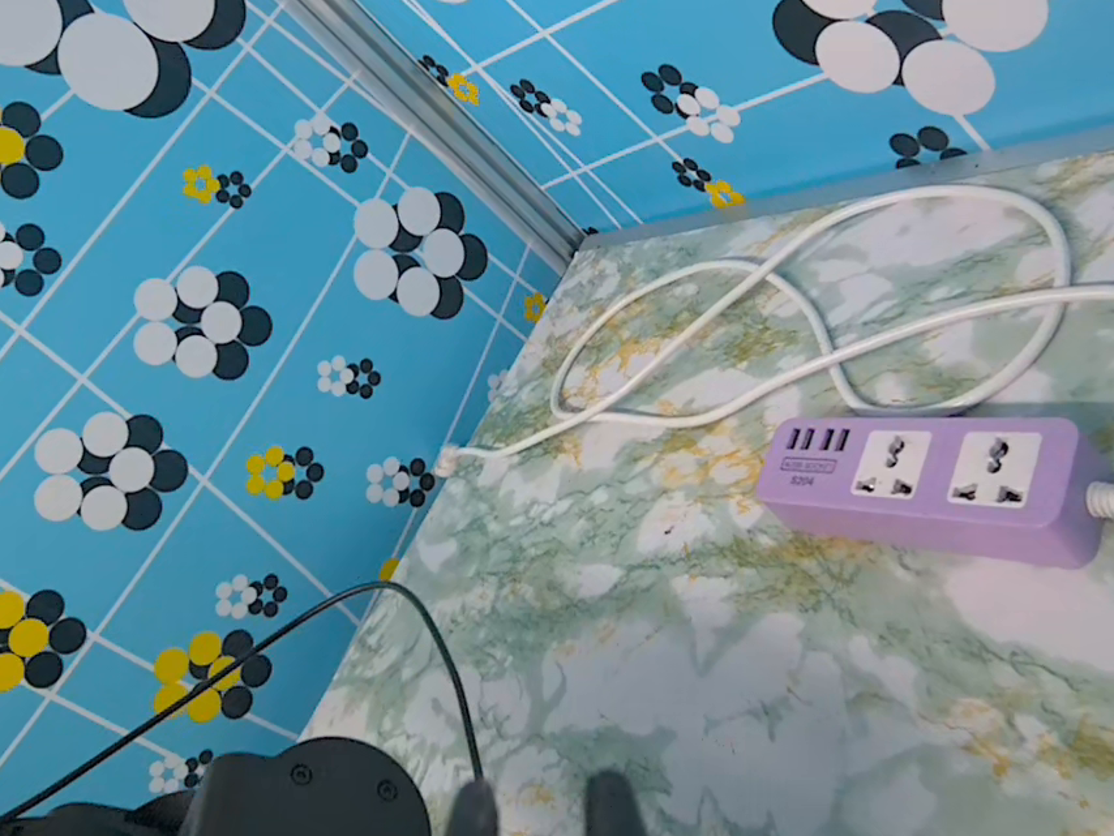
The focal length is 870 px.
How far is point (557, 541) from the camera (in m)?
0.61
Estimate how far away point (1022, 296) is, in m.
0.44
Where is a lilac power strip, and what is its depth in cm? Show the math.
Position in the image: (937, 483)
Opposite edges: (765, 458), (1084, 495)
Size in the image = sqrt((1084 - 765)^2 + (495 - 458)^2) = 321 px
Actual size: about 15.0 cm
Depth = focal length * actual size / size in the image = 870 * 15.0 / 321 = 40.7 cm
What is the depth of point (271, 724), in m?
0.82
